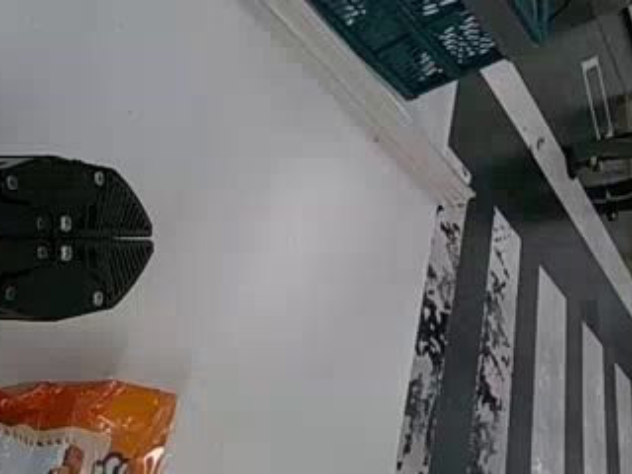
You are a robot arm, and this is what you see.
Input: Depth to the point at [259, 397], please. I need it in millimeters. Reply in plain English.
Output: From where the picture was taken, the point at [259, 397] is about 327 mm away.
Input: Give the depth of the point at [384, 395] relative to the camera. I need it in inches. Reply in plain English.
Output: The distance between the lens and the point at [384, 395] is 17.2 in.
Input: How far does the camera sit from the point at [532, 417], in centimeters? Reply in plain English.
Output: Looking through the camera, the point at [532, 417] is about 260.0 cm away.
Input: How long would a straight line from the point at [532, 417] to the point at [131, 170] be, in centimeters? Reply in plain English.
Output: The Euclidean distance from the point at [532, 417] to the point at [131, 170] measures 292.1 cm.
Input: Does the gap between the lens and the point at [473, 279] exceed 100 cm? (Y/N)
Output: Y
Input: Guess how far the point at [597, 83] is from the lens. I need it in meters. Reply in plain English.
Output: The estimated depth of the point at [597, 83] from the camera is 5.575 m.
